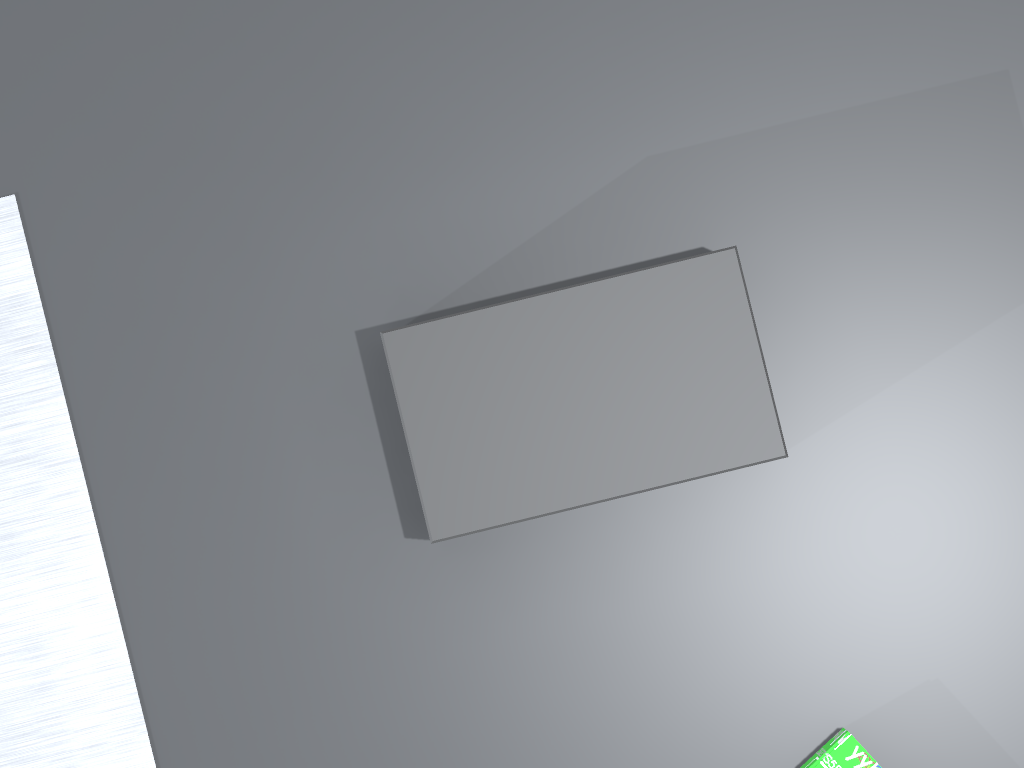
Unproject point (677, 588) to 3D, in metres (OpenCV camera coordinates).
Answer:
(0.056, 0.069, 0.909)

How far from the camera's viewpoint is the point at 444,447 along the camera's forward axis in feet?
2.842

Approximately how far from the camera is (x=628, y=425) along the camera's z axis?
34.11 inches

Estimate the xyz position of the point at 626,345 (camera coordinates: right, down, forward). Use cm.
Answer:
(3.7, -1.2, 86.7)

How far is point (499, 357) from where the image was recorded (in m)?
0.867

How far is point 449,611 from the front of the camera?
2.982 ft

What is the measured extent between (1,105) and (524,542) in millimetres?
232

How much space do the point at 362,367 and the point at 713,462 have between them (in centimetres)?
12.8

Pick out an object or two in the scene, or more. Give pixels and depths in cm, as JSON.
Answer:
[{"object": "box", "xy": [583, 394], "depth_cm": 86.7}]

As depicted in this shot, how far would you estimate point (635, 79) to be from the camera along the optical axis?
3.002ft

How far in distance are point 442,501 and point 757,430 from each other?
104 mm

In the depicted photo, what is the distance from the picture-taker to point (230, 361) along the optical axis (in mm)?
912

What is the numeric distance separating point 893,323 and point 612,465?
0.117 meters

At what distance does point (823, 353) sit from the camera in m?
0.912

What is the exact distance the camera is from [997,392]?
91.1cm
